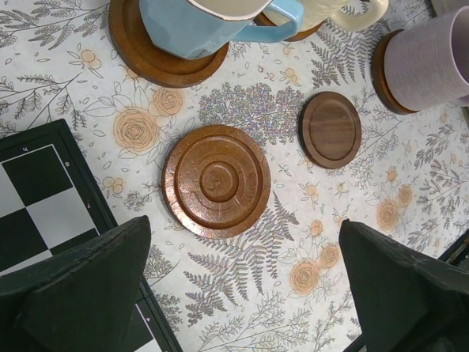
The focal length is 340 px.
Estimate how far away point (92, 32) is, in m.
0.286
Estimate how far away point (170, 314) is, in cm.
31.7
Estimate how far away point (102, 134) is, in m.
0.290
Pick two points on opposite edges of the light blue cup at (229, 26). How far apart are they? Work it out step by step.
Real span: about 11.9 cm
Endpoints: (145, 26), (300, 26)
Span in pixels = 300 - 145 = 155 px
